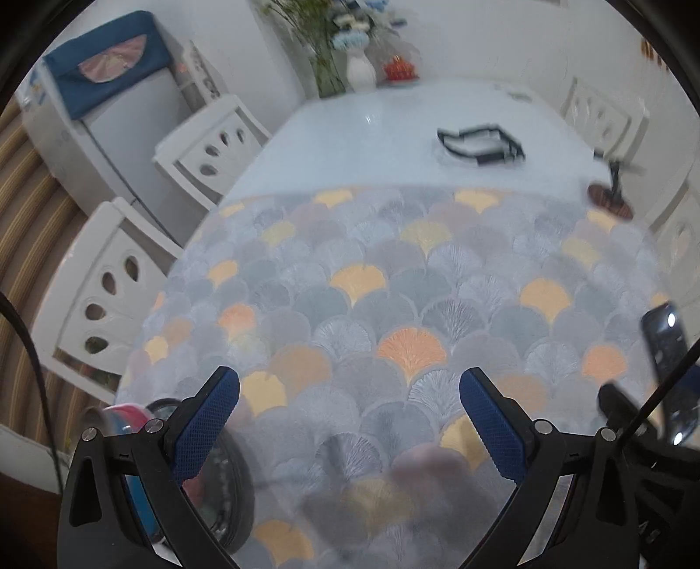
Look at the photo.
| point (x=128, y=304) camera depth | 394 mm |
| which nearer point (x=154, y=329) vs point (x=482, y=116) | point (x=154, y=329) |
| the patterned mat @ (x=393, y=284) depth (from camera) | 258 mm |
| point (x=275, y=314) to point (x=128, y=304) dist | 370 mm |
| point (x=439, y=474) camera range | 158 mm |
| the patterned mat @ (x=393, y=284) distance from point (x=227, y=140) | 641 mm |
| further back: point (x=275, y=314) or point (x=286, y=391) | point (x=275, y=314) |
